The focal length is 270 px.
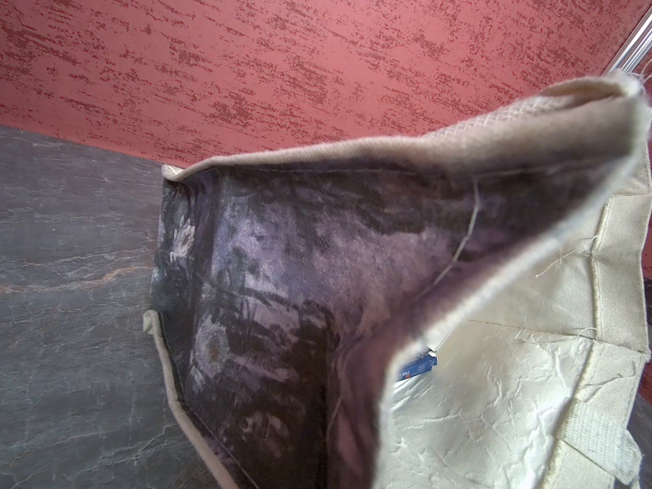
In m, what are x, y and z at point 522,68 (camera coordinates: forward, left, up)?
(0.561, -0.409, 0.344)

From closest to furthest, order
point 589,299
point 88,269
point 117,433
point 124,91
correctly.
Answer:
point 117,433, point 589,299, point 88,269, point 124,91

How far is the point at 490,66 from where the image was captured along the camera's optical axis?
0.54 meters

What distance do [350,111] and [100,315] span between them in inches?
19.29

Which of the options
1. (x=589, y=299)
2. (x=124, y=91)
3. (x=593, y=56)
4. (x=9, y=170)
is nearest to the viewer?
(x=589, y=299)

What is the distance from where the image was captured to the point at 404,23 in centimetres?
46.7

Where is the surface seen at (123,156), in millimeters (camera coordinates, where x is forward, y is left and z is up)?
(468, 343, 140)

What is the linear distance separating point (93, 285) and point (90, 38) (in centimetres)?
36.4

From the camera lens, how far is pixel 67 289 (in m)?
0.27

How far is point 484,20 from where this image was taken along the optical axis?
0.49 metres

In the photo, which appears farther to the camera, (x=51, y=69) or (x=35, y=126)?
(x=35, y=126)

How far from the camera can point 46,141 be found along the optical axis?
1.405 ft

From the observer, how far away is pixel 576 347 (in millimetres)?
224

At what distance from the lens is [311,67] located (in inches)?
18.90

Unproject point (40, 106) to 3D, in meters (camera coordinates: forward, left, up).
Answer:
(0.439, 0.453, 0.205)

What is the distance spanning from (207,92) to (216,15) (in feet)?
0.35

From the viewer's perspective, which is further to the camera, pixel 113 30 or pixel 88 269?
pixel 113 30

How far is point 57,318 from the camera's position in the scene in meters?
0.24

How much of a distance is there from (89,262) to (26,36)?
35.3 cm

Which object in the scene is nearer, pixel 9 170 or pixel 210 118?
pixel 9 170

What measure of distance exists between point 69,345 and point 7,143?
1.175 ft

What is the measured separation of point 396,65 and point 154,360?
0.56 meters

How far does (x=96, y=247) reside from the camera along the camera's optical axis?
0.31 meters
